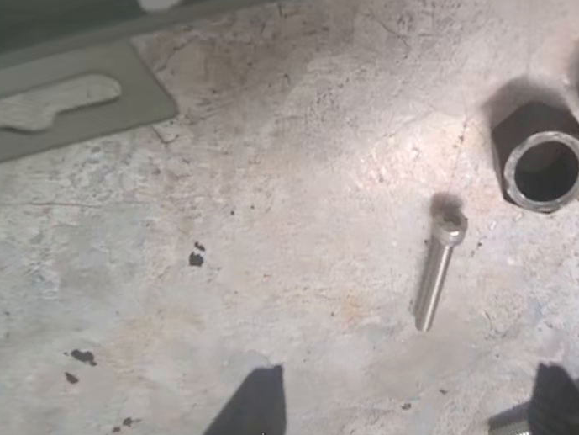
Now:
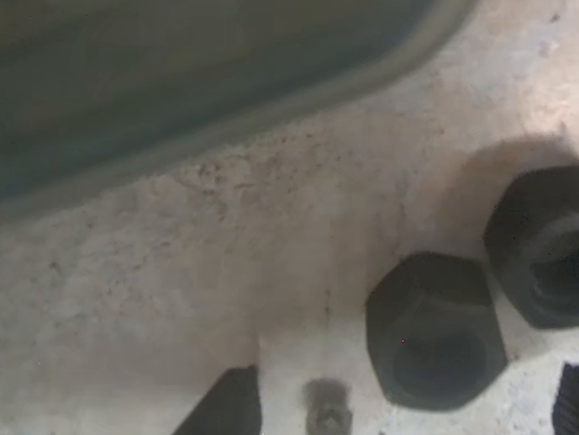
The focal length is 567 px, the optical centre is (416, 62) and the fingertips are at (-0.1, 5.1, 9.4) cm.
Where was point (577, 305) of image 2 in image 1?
out of view
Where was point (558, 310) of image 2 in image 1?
out of view
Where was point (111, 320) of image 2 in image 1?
[314, 123]
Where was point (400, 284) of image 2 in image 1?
[521, 117]
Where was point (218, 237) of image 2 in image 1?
[399, 71]
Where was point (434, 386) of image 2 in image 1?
[541, 188]
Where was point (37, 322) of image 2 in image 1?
[264, 117]
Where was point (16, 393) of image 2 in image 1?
[236, 170]
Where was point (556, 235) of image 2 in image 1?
out of view
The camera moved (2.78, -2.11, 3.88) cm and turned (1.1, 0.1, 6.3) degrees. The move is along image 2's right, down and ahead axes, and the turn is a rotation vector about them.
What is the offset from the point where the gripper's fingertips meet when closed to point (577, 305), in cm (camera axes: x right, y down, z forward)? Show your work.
In image 1: out of view, so can't triangulate
Depth ~ 8.8 cm
Right of the camera ~ 2.5 cm
Down from the camera ~ 3.5 cm
Offset = (right, down, depth) - fingertips = (2.5, 3.5, 8.8) - (-0.1, 5.1, 9.4) = (2.6, -1.6, -0.6) cm
Between the fingers? maybe
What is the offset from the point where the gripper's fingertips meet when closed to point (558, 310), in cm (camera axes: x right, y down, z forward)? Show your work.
In image 1: out of view, so can't triangulate
Depth ~ 8.7 cm
Right of the camera ~ 2.2 cm
Down from the camera ~ 3.6 cm
Offset = (right, down, depth) - fingertips = (2.2, 3.6, 8.7) - (-0.1, 5.1, 9.4) = (2.3, -1.5, -0.7) cm
Between the fingers? maybe
